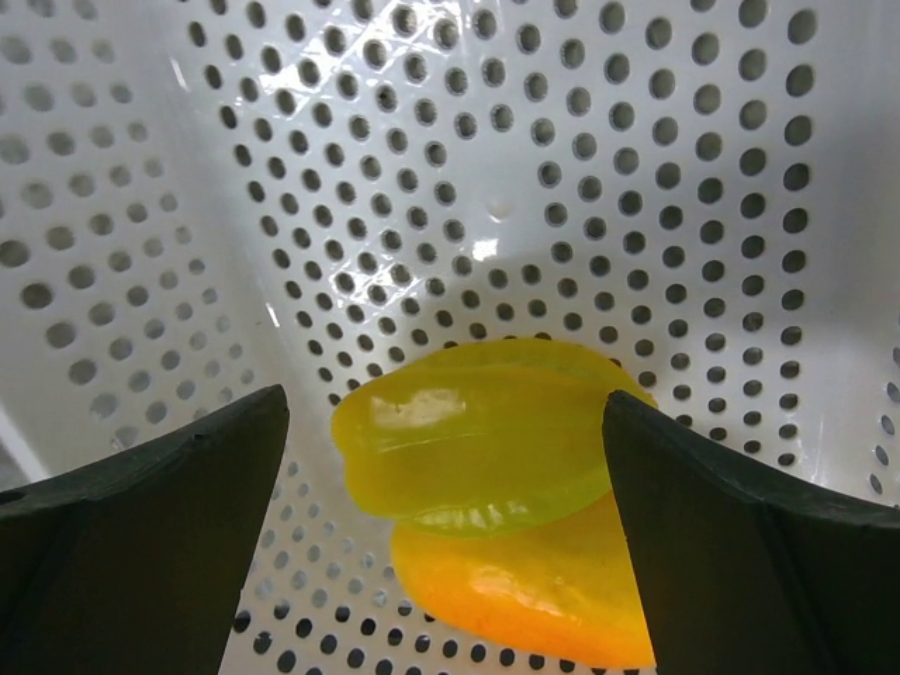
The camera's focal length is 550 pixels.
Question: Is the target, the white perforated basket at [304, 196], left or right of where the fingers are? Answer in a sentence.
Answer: Compared with the jaws, the white perforated basket at [304, 196] is off to the left.

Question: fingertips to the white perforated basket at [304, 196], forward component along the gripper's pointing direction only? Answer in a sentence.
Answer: The approach-axis offset between the TCP and the white perforated basket at [304, 196] is 6.8 centimetres.

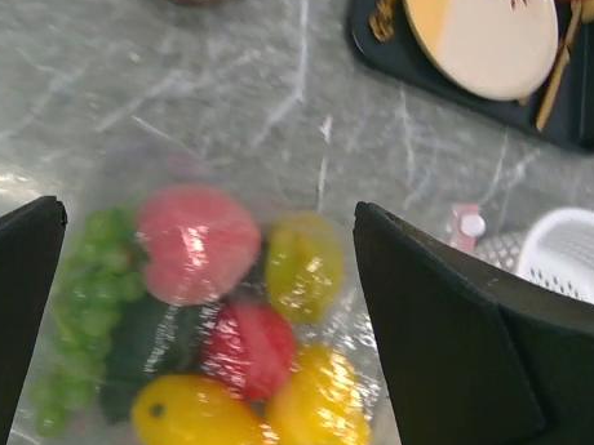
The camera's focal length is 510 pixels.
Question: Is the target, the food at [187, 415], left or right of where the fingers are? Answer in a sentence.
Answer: Compared with the jaws, the food at [187, 415] is off to the left.

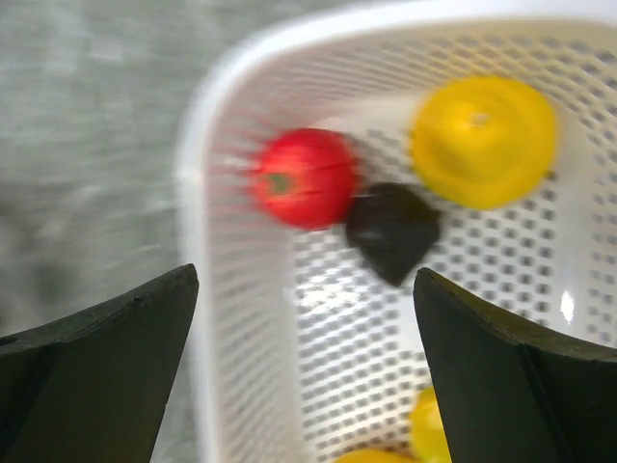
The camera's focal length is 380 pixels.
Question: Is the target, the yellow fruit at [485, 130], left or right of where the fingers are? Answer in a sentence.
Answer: Compared with the jaws, the yellow fruit at [485, 130] is off to the right.

